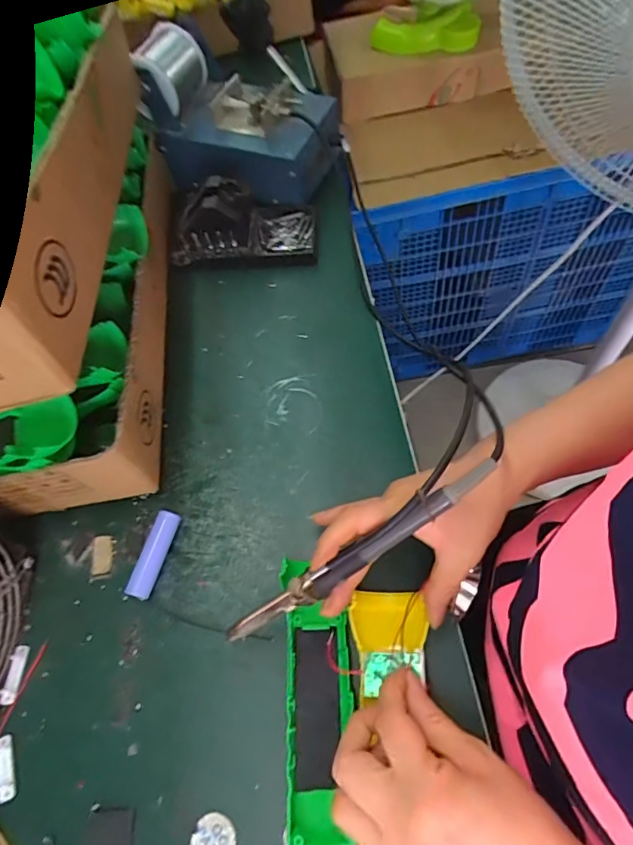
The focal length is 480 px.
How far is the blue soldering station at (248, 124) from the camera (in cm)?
52.6
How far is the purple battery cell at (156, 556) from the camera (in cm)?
37.3
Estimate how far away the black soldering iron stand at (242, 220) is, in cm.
50.2
